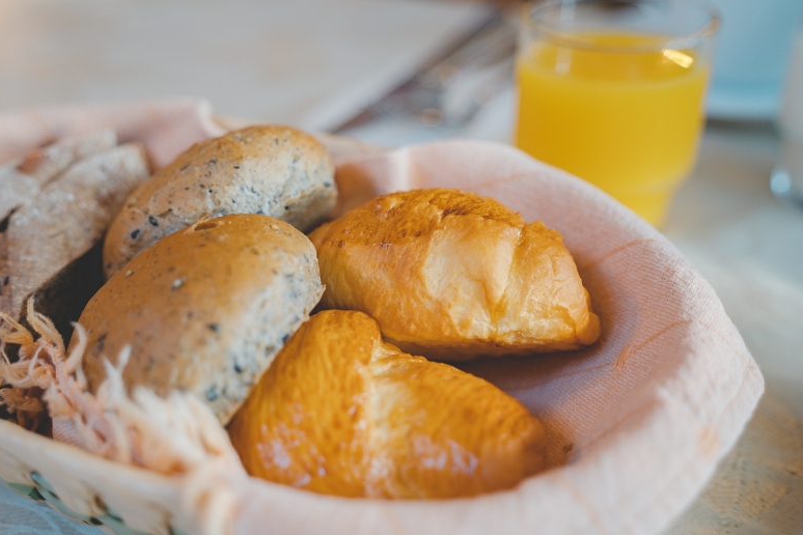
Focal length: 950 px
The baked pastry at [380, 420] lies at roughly 25.3cm from the camera.
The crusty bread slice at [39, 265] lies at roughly 30.4cm from the camera.
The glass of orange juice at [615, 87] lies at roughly 38.4cm from the camera.
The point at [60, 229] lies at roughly 31.7cm from the camera.
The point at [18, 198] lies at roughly 32.6cm from the camera.
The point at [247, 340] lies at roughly 24.9cm from the camera.
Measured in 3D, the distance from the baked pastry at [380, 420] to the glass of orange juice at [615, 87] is 20.7cm.
